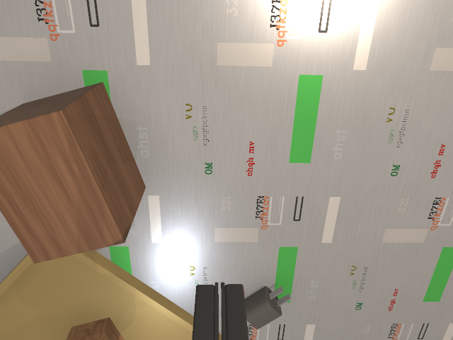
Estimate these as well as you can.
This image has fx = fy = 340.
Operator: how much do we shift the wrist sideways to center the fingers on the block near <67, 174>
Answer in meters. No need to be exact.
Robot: Left 0.09 metres
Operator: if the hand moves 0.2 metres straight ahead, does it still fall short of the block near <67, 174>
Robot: Nope
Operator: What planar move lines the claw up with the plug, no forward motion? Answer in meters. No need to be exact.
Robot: Right 0.04 metres, down 0.15 metres
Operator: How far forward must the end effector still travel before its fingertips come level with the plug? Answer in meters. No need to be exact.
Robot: 0.14 metres
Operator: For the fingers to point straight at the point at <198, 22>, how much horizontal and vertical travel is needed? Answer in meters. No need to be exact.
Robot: Left 0.01 metres, up 0.10 metres
